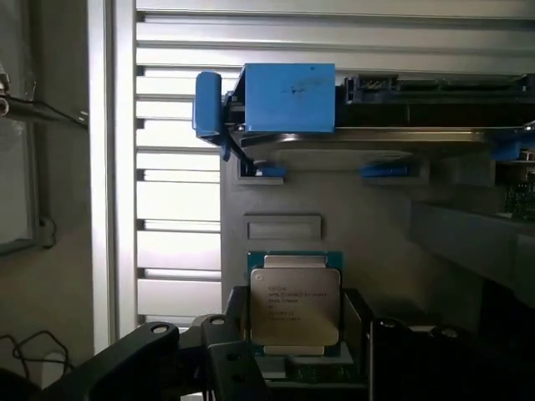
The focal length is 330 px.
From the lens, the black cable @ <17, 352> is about 114.8 cm away.
